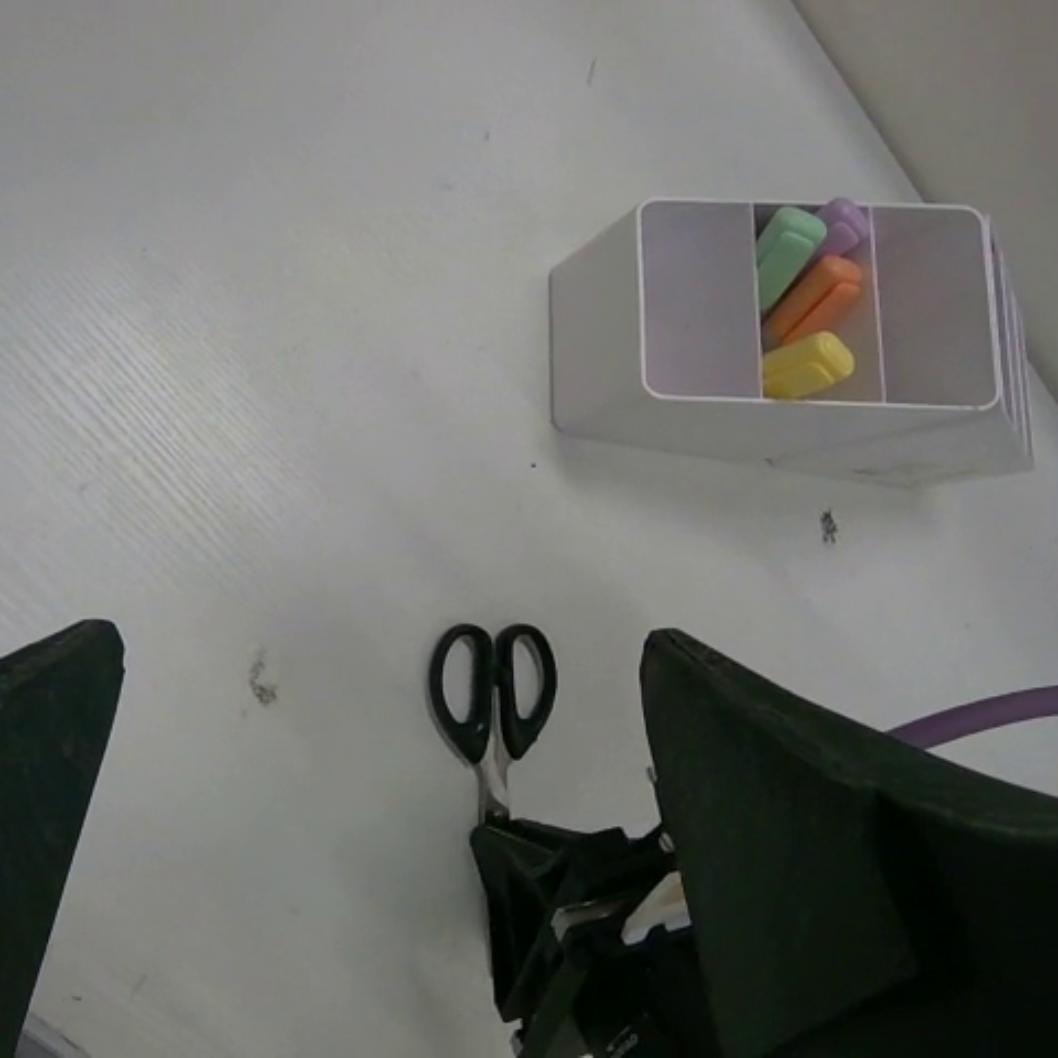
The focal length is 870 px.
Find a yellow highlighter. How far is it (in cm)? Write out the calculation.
Location: (801, 369)
Edges: (764, 383), (848, 350)
Apparent size = sqrt((848 - 764)^2 + (383 - 350)^2) = 90 px
Real size ≈ 3.7 cm
Distance from the camera = focal length * real size / apparent size = 870 * 3.7 / 90 = 35.8 cm
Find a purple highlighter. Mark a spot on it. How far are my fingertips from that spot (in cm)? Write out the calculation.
Where the fingertips would meet: pixel (376, 640), depth ≈ 14.9 cm
Purple highlighter: pixel (845, 219), depth ≈ 37.3 cm
Ahead = object depth - fingertip depth = 37.3 - 14.9 = 22.4 cm
Right of the fingertips ≈ 19.6 cm
Down from the fingertips ≈ -15.8 cm
Total distance = sqrt(ahead^2 + right^2 + down^2) = sqrt(22.4^2 + 19.6^2 + (-15.8)^2) = 33.7 cm
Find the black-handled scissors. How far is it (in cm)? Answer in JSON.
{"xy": [492, 737], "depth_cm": 39.0}
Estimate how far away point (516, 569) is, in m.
0.412
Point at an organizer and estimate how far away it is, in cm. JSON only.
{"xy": [948, 397], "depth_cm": 38.7}
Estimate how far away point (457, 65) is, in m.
0.433
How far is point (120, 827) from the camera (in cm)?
32.3
